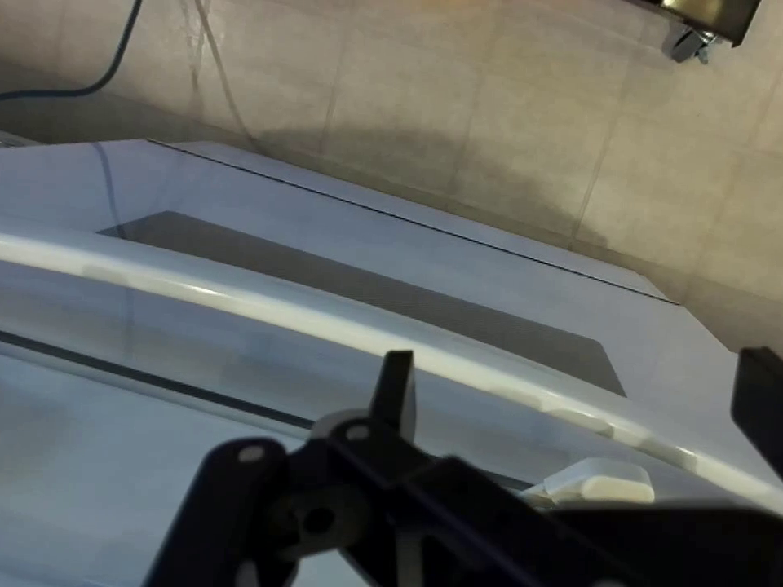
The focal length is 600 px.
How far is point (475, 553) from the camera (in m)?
0.080
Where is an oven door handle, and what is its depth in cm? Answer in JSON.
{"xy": [331, 325], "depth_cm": 28.1}
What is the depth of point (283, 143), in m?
1.051
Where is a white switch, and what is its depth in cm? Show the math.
Position in the image: (603, 480)
Endpoints: (539, 482), (650, 479)
Size in pixels = sqrt((650 - 539)^2 + (482 - 479)^2) = 111 px
True size ≈ 4.7 cm
Distance from the camera = focal length * true size / size in pixels = 600 * 4.7 / 111 = 25.4 cm
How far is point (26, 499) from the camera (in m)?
0.195
